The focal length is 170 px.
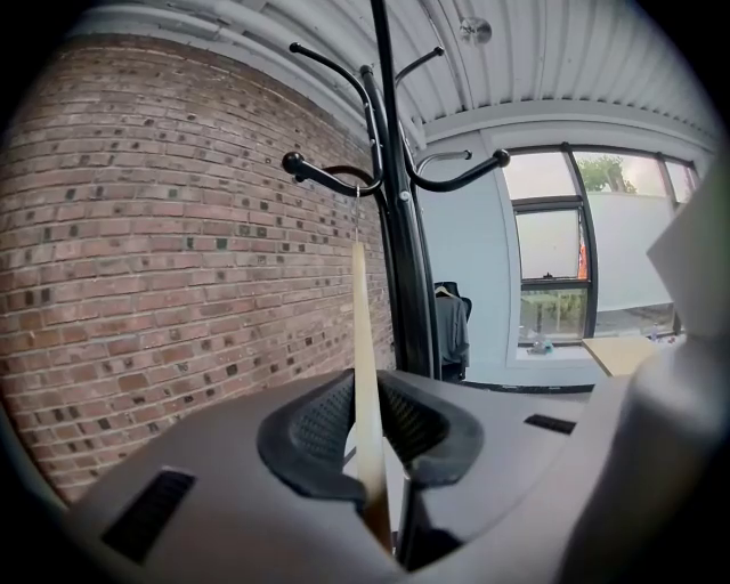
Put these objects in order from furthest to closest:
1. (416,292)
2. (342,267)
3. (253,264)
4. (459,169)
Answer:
(459,169)
(342,267)
(253,264)
(416,292)

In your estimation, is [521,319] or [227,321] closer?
[227,321]

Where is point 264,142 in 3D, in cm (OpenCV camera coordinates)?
(-47.7, -70.3, 59.2)

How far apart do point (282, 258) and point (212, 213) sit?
33.5cm

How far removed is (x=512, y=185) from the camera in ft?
4.547

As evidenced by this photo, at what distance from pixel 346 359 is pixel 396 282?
0.997 metres

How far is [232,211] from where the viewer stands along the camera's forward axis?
0.527 metres

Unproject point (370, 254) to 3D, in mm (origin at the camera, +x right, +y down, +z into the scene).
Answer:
(40, -278, 1330)

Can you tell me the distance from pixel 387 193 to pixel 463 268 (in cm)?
168.1

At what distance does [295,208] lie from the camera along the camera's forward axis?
77.2 cm

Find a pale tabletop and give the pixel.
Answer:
(633, 351)

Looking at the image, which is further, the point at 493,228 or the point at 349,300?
the point at 493,228

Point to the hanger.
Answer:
[358, 331]

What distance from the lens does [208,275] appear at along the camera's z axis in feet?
1.542

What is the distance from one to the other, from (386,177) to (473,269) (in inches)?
66.37

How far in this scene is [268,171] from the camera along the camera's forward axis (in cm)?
63.4

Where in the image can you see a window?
(570,264)

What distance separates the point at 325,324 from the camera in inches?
36.30

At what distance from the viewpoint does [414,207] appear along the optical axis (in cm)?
17.9

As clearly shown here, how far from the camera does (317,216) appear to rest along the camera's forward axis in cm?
88.5
